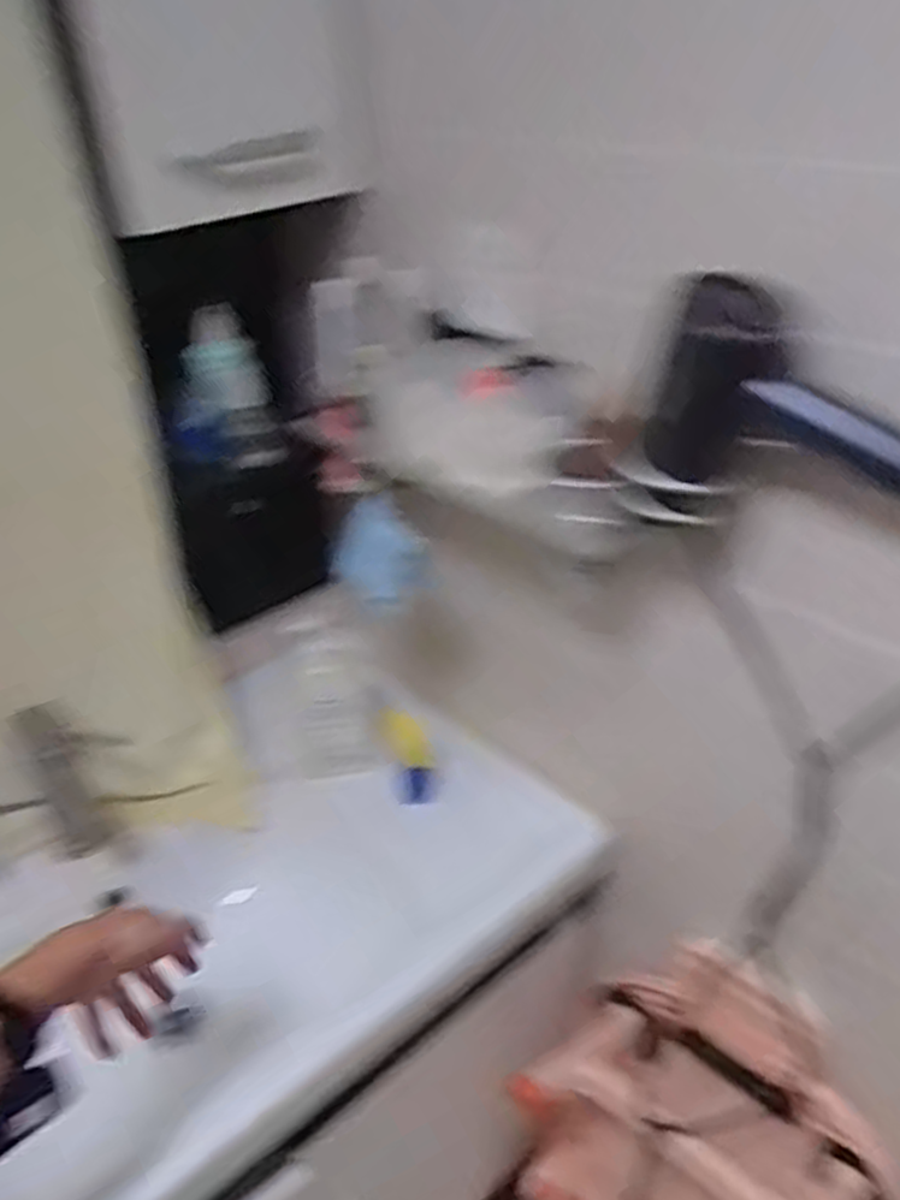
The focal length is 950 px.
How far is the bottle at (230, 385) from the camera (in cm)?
91.4
